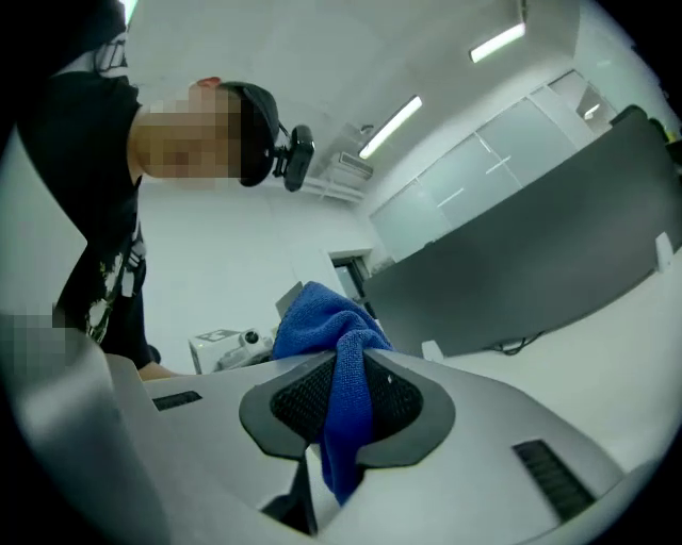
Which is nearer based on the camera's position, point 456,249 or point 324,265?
point 456,249

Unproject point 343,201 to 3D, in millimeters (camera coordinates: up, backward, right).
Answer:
(1446, -3238, -76)

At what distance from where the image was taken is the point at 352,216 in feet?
10.457

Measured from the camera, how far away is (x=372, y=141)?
1.829 metres

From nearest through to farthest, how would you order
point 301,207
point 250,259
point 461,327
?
1. point 461,327
2. point 250,259
3. point 301,207

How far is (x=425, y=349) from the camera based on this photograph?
350 mm

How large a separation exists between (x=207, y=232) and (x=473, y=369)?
2165 mm

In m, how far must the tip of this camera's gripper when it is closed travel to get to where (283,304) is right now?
1.248

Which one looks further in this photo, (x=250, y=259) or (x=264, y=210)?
(x=264, y=210)

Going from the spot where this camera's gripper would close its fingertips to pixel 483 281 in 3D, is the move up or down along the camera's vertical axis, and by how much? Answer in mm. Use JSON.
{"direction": "up", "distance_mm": 32}

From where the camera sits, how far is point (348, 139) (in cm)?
245.5

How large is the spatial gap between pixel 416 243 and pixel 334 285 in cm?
153.7

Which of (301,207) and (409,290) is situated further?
(301,207)

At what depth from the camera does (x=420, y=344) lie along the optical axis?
1.200ft

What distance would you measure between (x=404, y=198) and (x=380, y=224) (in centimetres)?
63.9

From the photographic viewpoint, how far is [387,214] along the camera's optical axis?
2805 millimetres

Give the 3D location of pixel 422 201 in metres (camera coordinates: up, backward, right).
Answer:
(1.097, -2.327, 1.204)

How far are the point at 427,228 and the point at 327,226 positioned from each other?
1621mm

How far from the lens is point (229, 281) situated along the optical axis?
137.4cm

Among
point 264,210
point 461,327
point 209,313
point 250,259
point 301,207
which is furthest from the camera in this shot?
point 301,207

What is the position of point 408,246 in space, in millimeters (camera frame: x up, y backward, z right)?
(409, -2653, 1056)

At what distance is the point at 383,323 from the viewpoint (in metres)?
0.423

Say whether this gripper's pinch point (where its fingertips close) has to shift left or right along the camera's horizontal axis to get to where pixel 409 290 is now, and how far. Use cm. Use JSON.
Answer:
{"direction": "right", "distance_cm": 14.8}

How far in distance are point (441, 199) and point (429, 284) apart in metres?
2.452

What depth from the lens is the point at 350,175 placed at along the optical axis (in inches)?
105.02

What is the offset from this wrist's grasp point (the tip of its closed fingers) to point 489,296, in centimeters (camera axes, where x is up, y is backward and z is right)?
(0.5, -13.0, 26.8)

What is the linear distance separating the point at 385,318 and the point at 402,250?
2.535 meters
